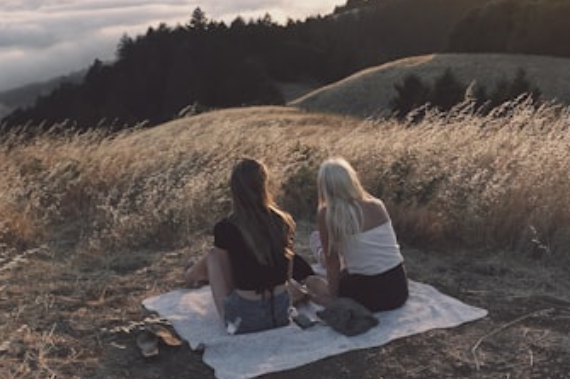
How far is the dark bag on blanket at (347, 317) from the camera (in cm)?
482.0
